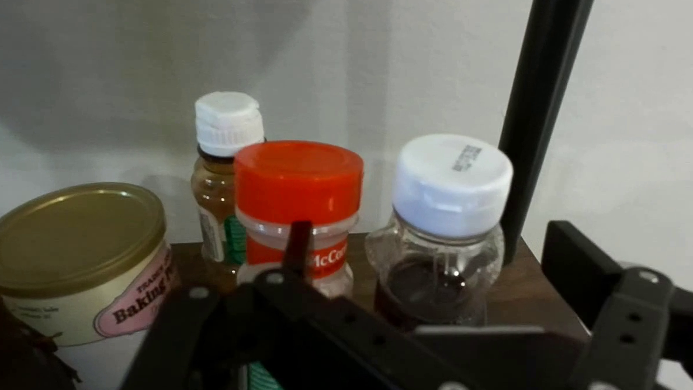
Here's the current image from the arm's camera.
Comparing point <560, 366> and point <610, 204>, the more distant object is point <610, 204>.
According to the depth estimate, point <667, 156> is 46 centimetres from the camera.
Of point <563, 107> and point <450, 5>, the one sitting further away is point <563, 107>.
